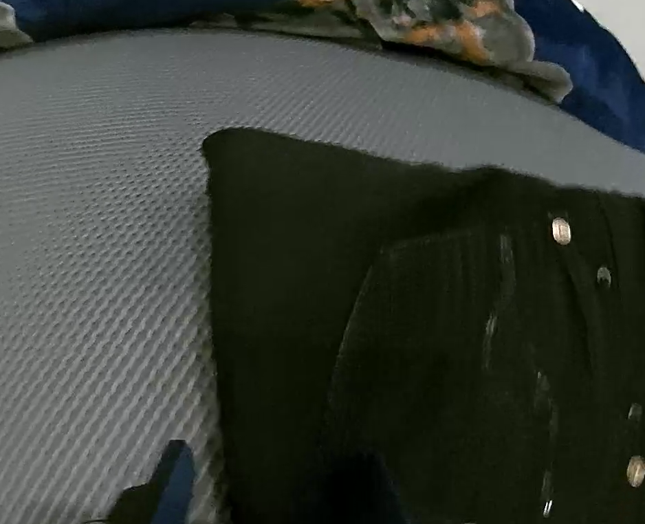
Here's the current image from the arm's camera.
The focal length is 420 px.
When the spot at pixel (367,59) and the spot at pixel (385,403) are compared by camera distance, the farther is the spot at pixel (367,59).
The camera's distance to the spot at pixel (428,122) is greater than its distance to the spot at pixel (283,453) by 7.0 inches.
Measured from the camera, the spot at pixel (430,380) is 5.2 inches away.
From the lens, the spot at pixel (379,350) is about 5.3 inches away.
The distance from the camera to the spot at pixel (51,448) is 4.6 inches.
